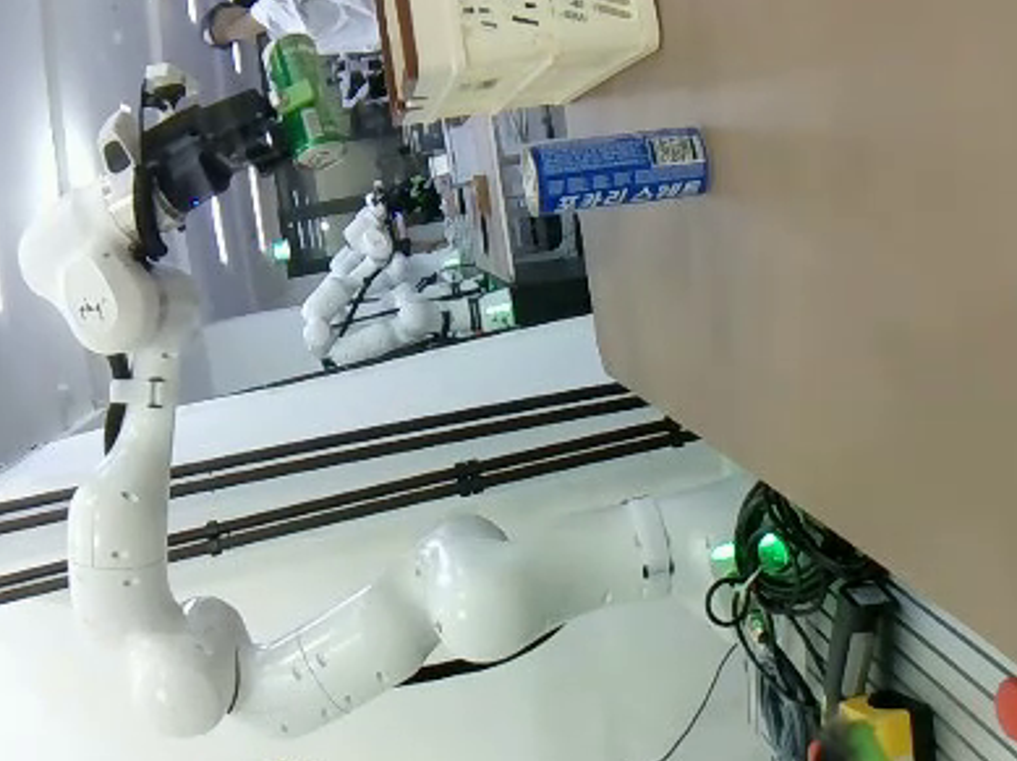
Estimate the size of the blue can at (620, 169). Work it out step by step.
Physical size ≈ 13.9 cm
Opposite edges: (523, 180), (708, 160)
Size in the image = √((708 − 523)² + (180 − 160)²) = 186 px
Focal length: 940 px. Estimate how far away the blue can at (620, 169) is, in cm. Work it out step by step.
Depth = focal length × physical size / size in the image = 940 × 13.9 / 186 = 70.2 cm
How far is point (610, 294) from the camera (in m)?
1.066
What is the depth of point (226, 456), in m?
1.735
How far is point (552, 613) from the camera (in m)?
0.996
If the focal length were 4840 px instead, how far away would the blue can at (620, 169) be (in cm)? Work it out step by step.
Depth = focal length × physical size / size in the image = 4840 × 13.9 / 186 = 361.7 cm
